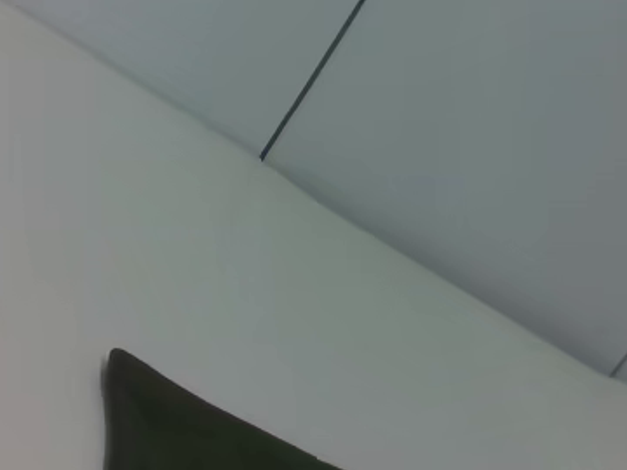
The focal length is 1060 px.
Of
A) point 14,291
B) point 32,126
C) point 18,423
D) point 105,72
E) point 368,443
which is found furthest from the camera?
point 105,72

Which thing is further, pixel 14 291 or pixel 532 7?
pixel 532 7

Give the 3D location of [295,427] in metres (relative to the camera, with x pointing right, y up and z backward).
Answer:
(-0.008, -0.087, -0.483)

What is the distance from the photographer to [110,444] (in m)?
0.379

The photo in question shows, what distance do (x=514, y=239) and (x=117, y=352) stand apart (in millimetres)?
571

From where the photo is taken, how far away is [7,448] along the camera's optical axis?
13.48 inches

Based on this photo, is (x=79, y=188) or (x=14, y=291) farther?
(x=79, y=188)

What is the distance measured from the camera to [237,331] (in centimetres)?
54.3

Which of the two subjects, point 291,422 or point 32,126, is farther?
point 32,126

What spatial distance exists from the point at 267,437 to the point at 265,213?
0.335m

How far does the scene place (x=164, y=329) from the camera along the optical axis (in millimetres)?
492

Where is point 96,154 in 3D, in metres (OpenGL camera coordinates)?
(-0.135, 0.050, -0.657)

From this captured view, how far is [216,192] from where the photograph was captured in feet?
2.422

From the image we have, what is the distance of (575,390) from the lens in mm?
864

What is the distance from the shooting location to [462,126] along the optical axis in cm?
90.7

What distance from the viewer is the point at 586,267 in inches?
37.63

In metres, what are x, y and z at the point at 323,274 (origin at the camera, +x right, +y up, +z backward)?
(0.006, -0.027, -0.720)

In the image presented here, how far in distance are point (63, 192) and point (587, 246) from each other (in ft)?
1.767

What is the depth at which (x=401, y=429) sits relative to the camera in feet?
1.837

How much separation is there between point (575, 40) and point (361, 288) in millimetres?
306

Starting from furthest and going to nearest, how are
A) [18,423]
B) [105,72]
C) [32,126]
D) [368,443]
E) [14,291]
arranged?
[105,72] → [32,126] → [368,443] → [14,291] → [18,423]

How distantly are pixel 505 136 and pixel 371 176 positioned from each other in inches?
4.72

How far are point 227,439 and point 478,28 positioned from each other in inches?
21.46
